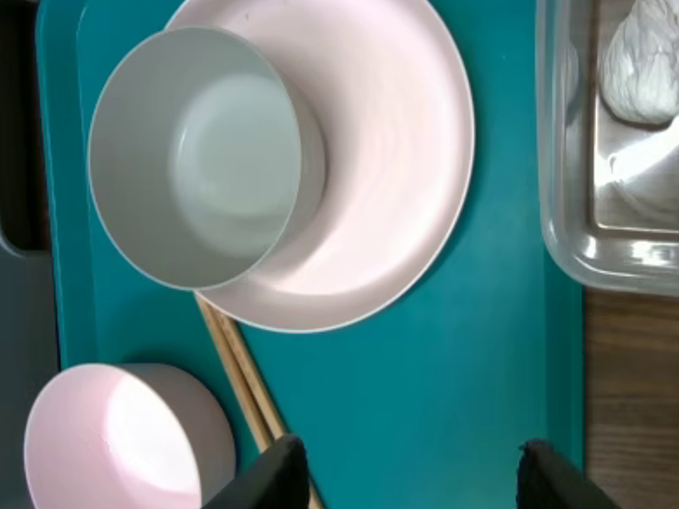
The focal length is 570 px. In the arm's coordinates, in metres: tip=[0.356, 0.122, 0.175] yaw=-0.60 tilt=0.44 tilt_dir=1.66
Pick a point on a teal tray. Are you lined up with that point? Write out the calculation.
Teal tray: pixel (417, 393)
Going straight down, the gripper lands at: (520, 303)
Offset right in the picture ~ -0.050 m
Offset up in the picture ~ -0.050 m
Picture right, in the arm's axes = (cos(yaw), sin(yaw)) = (cos(-0.60), sin(-0.60)) = (0.825, -0.565)
Picture up, in the arm's axes = (-sin(yaw), cos(yaw)) = (0.565, 0.825)
Move = offset right * picture right + offset up * picture up = -0.050 * (0.825, -0.565) + (-0.050) * (0.565, 0.825) = (-0.070, -0.013) m
Goal = tip + move = (0.356, 0.122) + (-0.070, -0.013) = (0.286, 0.109) m
Length of the move = sqrt((-0.070)**2 + (-0.013)**2) = 0.071 m
Lined up (within 0.02 m)? 0.071 >= 0.02, so no
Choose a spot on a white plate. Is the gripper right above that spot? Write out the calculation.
White plate: pixel (351, 35)
Going straight down, the gripper lands at: (520, 303)
Offset right in the picture ~ -0.086 m
Offset up in the picture ~ 0.129 m
Picture right, in the arm's axes = (cos(yaw), sin(yaw)) = (cos(-0.60), sin(-0.60)) = (0.825, -0.565)
Picture up, in the arm's axes = (-sin(yaw), cos(yaw)) = (0.565, 0.825)
Move = offset right * picture right + offset up * picture up = -0.086 * (0.825, -0.565) + 0.129 * (0.565, 0.825) = (0.002, 0.155) m
Goal = tip + move = (0.356, 0.122) + (0.002, 0.155) = (0.358, 0.277) m
Length of the move = sqrt(0.002**2 + 0.155**2) = 0.155 m
Lined up (within 0.02 m)? 0.155 >= 0.02, so no
